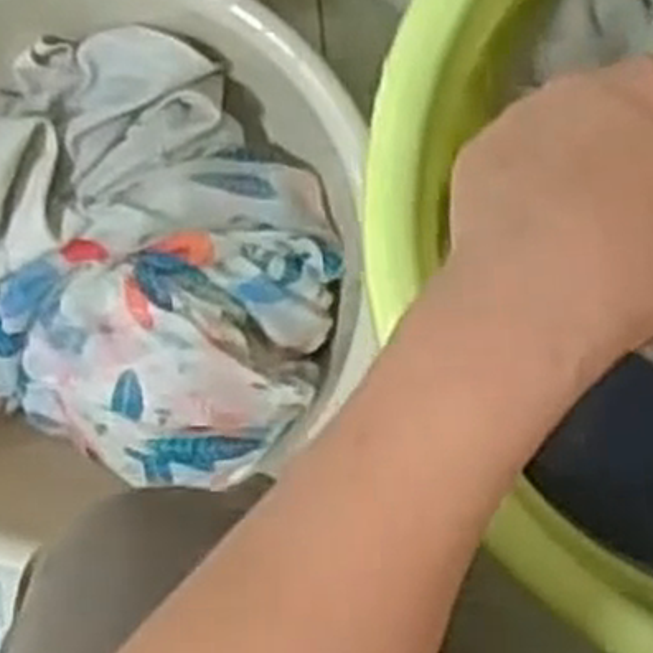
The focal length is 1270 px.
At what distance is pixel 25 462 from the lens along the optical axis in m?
0.78

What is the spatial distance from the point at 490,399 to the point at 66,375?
1.388 ft

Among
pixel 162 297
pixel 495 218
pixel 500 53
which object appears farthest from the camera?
pixel 162 297

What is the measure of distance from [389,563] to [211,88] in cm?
47.3

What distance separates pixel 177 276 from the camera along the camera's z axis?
680 mm

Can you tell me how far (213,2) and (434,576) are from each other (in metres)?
0.43

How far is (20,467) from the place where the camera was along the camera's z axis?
30.32 inches

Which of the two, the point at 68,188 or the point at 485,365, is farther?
the point at 68,188

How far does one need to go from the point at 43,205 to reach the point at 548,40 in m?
0.28

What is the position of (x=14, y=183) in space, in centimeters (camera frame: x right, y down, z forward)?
(-16.2, -7.4, 67.3)

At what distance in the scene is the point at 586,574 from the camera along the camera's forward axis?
1.507ft

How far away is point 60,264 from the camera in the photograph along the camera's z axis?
68.2 centimetres

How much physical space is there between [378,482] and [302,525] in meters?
0.02

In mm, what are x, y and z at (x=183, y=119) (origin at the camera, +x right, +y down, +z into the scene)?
(-78, -114, 712)

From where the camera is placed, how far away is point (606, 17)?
532mm

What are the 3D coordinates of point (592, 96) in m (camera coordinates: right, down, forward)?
(0.074, -0.064, 0.354)

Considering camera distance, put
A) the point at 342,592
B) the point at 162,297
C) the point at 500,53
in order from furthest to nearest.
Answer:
the point at 162,297 → the point at 500,53 → the point at 342,592

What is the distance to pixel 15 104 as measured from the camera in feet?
2.43

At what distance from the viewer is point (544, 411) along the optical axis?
1.018ft

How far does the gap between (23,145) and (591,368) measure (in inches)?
16.92

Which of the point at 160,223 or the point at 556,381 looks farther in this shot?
the point at 160,223

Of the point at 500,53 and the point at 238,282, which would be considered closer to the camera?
the point at 500,53

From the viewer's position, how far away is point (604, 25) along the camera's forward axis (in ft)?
1.75
